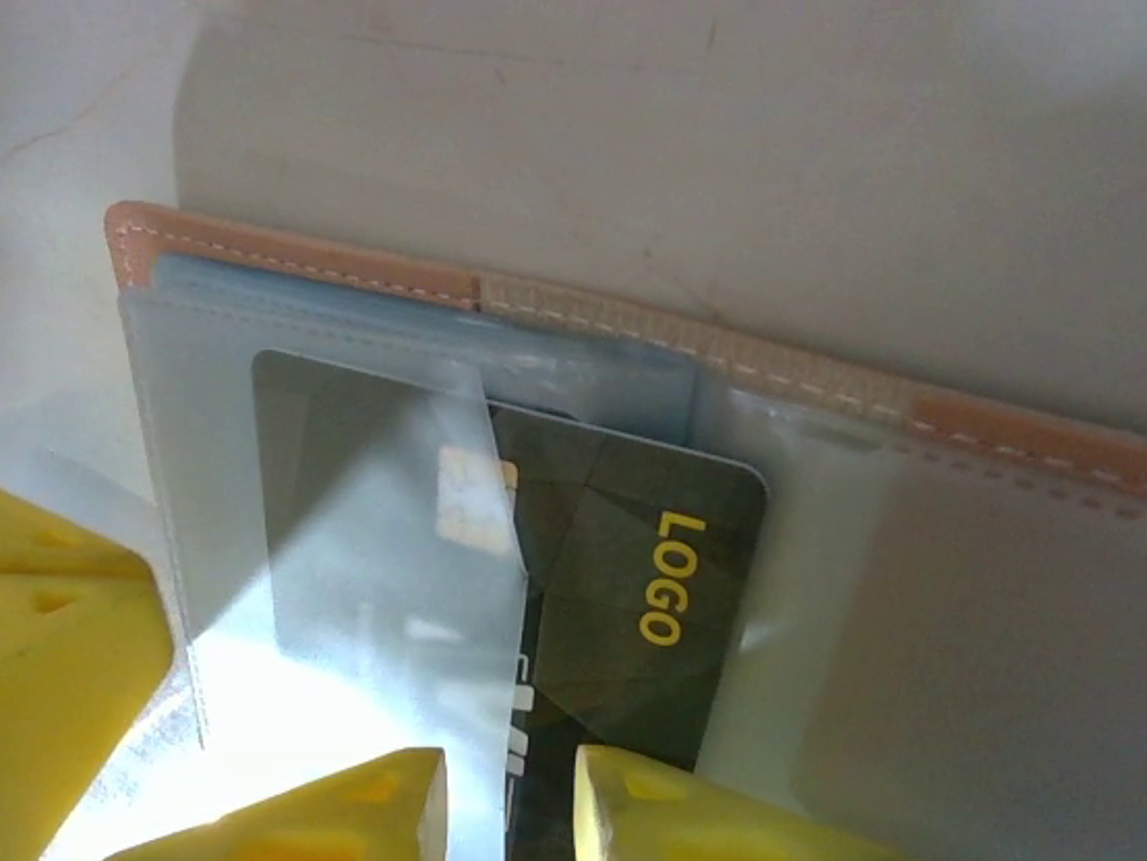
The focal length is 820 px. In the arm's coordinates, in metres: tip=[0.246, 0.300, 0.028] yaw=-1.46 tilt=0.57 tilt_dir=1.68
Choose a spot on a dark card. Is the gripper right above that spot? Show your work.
Dark card: at (640, 601)
Spot straight below the gripper: (538, 757)
Offset right in the image ≈ 0.010 m
Offset up in the image ≈ 0.025 m
Image right, in the arm's axes = (cos(yaw), sin(yaw)) = (cos(-1.46), sin(-1.46)) = (0.111, -0.994)
Image up, in the arm's axes = (-sin(yaw), cos(yaw)) = (0.994, 0.111)
Move = offset right * image right + offset up * image up = 0.010 * (0.111, -0.994) + 0.025 * (0.994, 0.111) = (0.026, -0.007) m
New position = tip + move = (0.246, 0.300) + (0.026, -0.007) = (0.272, 0.293) m
Distance to move = sqrt(0.026^2 + (-0.007)^2) = 0.027 m
Lined up (within 0.02 m)? 0.027 >= 0.02, so no
